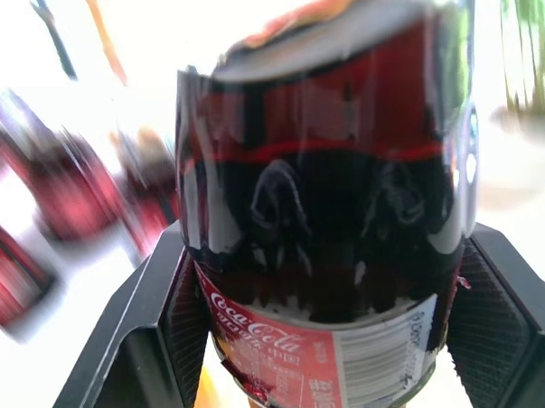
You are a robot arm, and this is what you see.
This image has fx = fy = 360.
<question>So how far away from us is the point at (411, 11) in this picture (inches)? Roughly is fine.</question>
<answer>2 in or so.</answer>
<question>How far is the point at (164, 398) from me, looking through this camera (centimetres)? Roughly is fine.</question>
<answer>Close to 6 cm.</answer>
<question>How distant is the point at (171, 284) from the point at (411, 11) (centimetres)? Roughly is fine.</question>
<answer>The distance is about 6 cm.</answer>
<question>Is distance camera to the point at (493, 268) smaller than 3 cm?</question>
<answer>nope</answer>
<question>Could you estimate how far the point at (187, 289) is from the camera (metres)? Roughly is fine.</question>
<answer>Estimated at 0.07 m.</answer>
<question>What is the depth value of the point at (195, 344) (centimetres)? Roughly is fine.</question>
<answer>7 cm, roughly.</answer>
